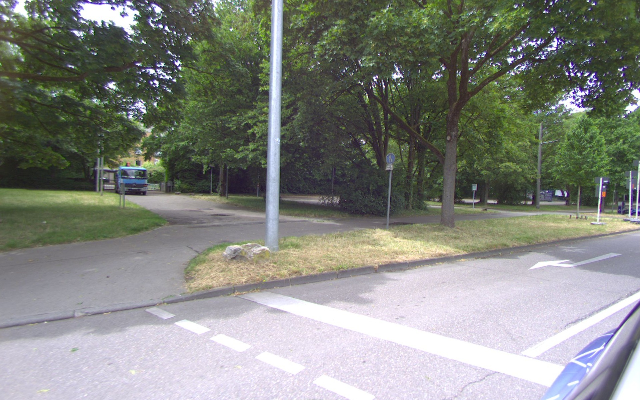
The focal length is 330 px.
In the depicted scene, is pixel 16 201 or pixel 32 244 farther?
pixel 16 201

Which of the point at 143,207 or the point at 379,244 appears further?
the point at 143,207

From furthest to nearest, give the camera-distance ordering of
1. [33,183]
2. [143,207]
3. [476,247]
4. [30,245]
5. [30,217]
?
[33,183]
[143,207]
[30,217]
[476,247]
[30,245]

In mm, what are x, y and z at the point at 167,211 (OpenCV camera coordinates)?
(-7160, 730, 15971)

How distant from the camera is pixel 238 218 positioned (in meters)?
13.9

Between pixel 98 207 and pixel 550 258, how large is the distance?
16.9 metres

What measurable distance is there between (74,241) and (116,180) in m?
25.9

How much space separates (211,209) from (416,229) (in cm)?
1093

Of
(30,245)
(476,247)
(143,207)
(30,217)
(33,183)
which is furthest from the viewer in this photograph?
(33,183)

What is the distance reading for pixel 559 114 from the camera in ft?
125

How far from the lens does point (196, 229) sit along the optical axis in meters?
10.4

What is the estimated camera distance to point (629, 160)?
2907cm

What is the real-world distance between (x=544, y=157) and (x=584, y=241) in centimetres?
3394

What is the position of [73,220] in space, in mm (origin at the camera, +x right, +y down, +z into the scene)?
(-7696, 739, 10497)

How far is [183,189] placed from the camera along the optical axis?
118ft

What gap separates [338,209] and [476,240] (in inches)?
405

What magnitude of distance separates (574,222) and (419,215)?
7.88 metres

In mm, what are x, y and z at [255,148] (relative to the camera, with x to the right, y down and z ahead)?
(-3737, -2833, 20384)

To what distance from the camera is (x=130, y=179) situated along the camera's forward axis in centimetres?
2936

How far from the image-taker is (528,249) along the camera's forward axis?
9.94 m

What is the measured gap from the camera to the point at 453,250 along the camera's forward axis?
8.46 m

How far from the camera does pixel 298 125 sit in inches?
561
